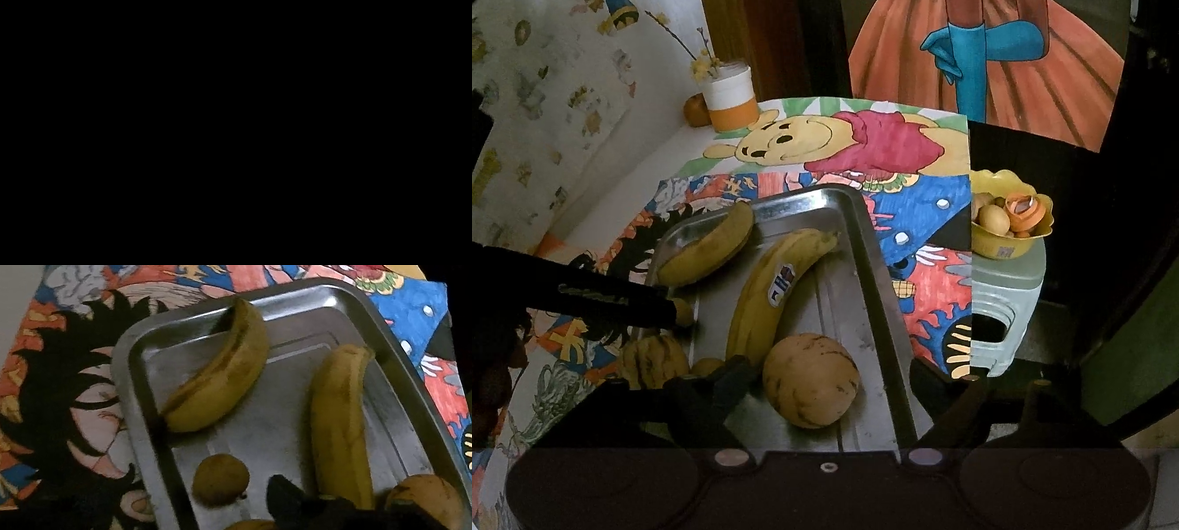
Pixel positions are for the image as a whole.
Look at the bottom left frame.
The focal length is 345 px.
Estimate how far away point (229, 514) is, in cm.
18.9
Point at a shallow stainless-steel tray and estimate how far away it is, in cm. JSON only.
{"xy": [388, 417], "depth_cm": 21.2}
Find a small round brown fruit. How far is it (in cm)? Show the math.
Pixel: (221, 479)
Edges: (193, 478), (248, 484)
Size in the image = √((248 - 193)² + (484 - 478)²) = 55 px
Real size ≈ 3.1 cm
Depth = focal length × real size / size in the image = 345 × 3.1 / 55 = 19.4 cm
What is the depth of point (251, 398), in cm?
22.1
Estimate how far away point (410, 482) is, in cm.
16.2
